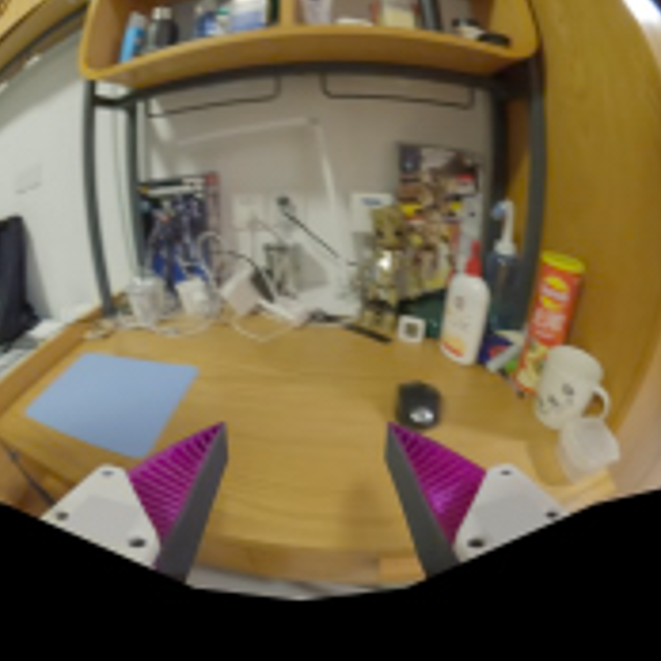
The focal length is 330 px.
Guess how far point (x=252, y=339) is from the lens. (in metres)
About 0.612 metres
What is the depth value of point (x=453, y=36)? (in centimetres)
About 31.7 centimetres
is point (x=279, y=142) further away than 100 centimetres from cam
No
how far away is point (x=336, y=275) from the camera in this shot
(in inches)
About 31.5 inches
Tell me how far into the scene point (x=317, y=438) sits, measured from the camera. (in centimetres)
About 39.7 centimetres
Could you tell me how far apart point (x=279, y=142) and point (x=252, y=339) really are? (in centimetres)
About 44.6 centimetres
